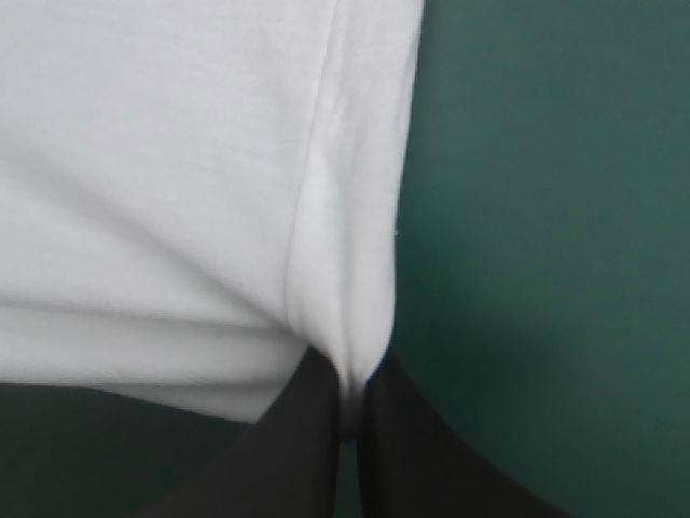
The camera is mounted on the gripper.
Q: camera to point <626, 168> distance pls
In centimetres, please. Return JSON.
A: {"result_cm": 16.6}
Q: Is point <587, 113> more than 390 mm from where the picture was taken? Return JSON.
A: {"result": false}
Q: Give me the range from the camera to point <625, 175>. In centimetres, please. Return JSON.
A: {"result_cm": 16.6}
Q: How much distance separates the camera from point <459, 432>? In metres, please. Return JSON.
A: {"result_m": 0.171}
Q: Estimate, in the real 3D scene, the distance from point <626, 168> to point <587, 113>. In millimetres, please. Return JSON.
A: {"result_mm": 21}
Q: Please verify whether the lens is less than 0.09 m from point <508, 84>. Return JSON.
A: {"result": false}
